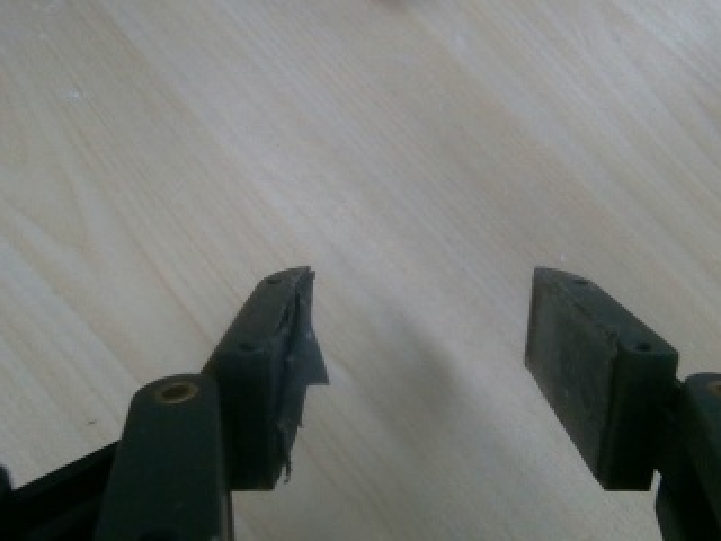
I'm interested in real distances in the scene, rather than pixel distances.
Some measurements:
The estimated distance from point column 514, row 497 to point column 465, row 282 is 0.06 m.
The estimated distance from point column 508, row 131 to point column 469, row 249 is 0.04 m.
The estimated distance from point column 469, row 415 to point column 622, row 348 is 0.08 m.
